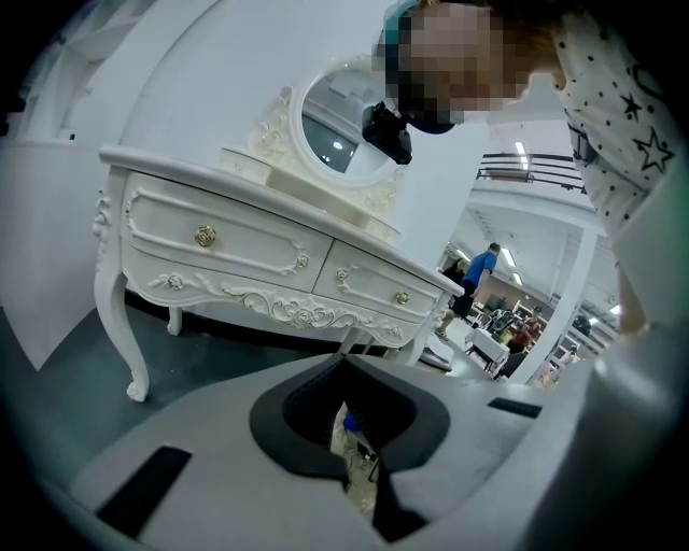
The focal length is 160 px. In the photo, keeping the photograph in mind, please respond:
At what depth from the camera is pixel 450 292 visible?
453 mm

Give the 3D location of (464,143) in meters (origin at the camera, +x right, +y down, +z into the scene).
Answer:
(0.751, -0.822, 0.703)

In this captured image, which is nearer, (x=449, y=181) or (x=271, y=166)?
(x=271, y=166)

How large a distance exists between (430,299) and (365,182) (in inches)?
20.48

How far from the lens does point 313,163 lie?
52.5 cm

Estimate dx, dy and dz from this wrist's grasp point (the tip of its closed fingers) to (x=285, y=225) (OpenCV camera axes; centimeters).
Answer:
(-10.1, -13.5, 13.8)

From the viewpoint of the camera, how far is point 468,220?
319.0 cm

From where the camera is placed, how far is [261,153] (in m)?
0.451

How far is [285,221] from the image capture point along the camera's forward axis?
24.5 cm

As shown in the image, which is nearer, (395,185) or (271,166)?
(271,166)

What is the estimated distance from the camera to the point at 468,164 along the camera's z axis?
77.6cm

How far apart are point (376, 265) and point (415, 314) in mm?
194

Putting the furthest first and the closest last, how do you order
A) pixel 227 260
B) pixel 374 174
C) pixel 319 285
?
pixel 374 174 → pixel 319 285 → pixel 227 260

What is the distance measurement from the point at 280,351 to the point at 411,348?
70.2 centimetres

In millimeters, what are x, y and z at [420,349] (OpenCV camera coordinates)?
(276, 266, 526)

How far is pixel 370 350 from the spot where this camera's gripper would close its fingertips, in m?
1.155

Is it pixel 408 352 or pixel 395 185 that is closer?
pixel 408 352

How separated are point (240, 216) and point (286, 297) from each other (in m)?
0.166

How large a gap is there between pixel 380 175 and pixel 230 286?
2.242 feet

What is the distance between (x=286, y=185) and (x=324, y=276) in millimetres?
348

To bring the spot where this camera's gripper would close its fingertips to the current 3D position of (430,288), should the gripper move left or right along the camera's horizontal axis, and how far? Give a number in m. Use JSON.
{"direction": "right", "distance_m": 0.217}

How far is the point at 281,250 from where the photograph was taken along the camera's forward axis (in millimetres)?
263

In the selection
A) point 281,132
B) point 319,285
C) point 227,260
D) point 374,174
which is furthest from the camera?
point 374,174

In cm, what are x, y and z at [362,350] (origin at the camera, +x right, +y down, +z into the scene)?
(13.4, 53.9, 110.6)

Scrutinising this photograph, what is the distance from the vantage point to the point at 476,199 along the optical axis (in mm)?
2369

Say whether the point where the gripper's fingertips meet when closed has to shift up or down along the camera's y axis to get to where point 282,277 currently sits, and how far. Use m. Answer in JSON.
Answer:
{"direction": "up", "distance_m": 0.051}

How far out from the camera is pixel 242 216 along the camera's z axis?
0.702 feet
